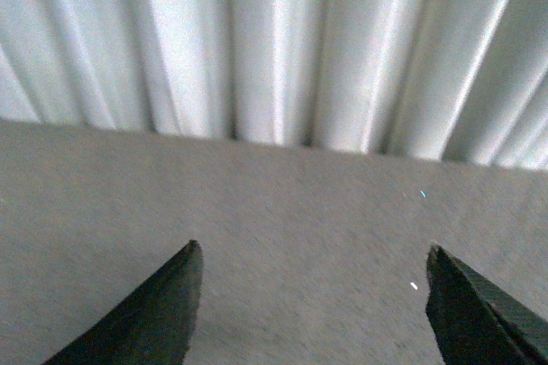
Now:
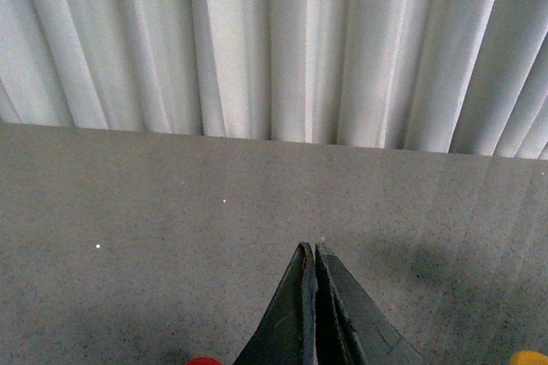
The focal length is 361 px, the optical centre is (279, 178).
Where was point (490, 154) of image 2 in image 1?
[487, 164]
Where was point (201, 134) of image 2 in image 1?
[151, 131]
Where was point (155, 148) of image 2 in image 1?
[95, 149]
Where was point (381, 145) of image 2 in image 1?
[362, 149]
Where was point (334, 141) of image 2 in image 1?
[309, 143]
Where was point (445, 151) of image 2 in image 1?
[436, 159]
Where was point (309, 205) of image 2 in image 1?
[273, 234]
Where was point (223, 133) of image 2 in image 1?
[176, 131]
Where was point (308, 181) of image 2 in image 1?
[275, 200]
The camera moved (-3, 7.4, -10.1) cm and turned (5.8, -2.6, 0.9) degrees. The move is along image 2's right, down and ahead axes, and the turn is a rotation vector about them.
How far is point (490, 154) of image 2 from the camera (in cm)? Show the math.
Same point in image 1: (487, 164)
Lens distortion: small
Without the rotation = (487, 164) rotated by (-5.8, 2.6, -0.9) degrees = (510, 197)
Shift in y = 197 - 154 = 43 px
Pixels from centre = 197 - 178 = 19 px
Depth = (focal length × move down - pixels from centre × move ahead) / shift = (361 × 7.4 - 19 × (-10.1)) / 43 = (2671.4 - (-191.9)) / 43 = 2863.3 / 43 = 66.6 cm
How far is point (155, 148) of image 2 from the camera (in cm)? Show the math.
Same point in image 1: (95, 149)
Lens distortion: small
Without the rotation = (95, 149) rotated by (-5.8, 2.6, -0.9) degrees = (115, 189)
Shift in y = 189 - 148 = 41 px
Pixels from centre = 189 - 178 = 11 px
Depth = (focal length × move down - pixels from centre × move ahead) / shift = (361 × 7.4 - 11 × (-10.1)) / 41 = (2671.4 - (-111.1)) / 41 = 2782.5 / 41 = 67.9 cm
